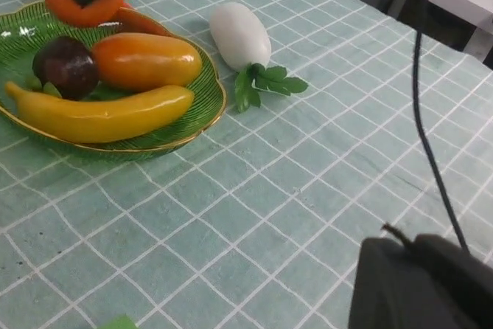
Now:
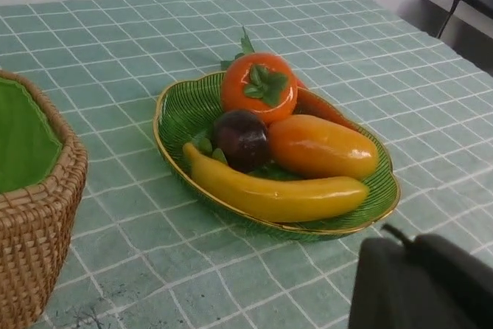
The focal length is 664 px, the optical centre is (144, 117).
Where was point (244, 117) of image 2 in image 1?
[67, 44]
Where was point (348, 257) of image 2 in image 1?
[185, 167]
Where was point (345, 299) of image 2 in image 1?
[184, 208]
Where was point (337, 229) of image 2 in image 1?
[171, 142]
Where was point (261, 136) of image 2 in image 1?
[87, 59]
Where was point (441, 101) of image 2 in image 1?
[262, 4]
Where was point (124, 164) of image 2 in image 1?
out of view
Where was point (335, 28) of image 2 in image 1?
out of view
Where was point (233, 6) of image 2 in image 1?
out of view
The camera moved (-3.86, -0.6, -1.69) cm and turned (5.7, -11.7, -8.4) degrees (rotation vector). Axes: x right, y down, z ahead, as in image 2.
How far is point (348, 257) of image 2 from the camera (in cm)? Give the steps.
In image 1: (185, 167)
Lens distortion: small
Corrected for the turn = (185, 167) rotated by (-5.7, 11.7, 8.4) degrees = (313, 253)
Shift in x = 313 − 348 = -35 px
Pixels from centre = 313 − 144 = 169 px
Depth = (focal length × move right − pixels from centre × move ahead) / shift = (664 × (-3.86) − 169 × (-1.69)) / (-35) = (-2563.04 − (-285.61)) / (-35) = -2277.43 / (-35) = 65.1 cm
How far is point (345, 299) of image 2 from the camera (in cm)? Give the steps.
In image 1: (184, 208)
Lens distortion: small
Corrected for the turn = (184, 208) rotated by (-5.7, 11.7, 8.4) degrees = (306, 296)
Shift in x = 306 − 345 = -39 px
Pixels from centre = 306 − 144 = 162 px
Depth = (focal length × move right − pixels from centre × move ahead) / shift = (664 × (-3.86) − 162 × (-1.69)) / (-39) = (-2563.04 − (-273.78)) / (-39) = -2289.26 / (-39) = 58.7 cm
